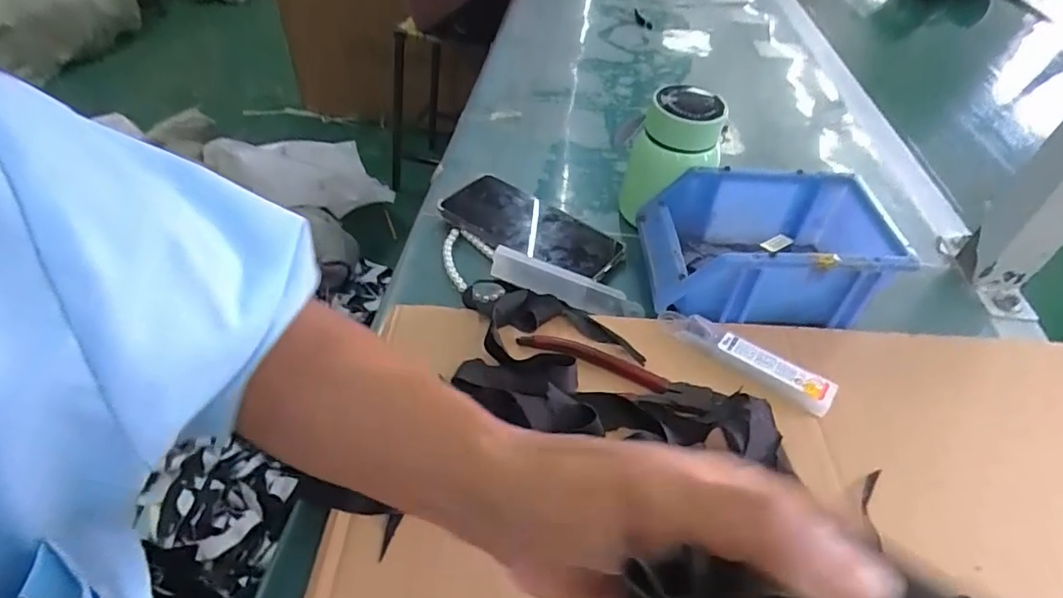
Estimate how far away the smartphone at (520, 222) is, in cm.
48.9
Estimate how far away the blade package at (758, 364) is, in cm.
38.8
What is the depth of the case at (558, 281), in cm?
42.9
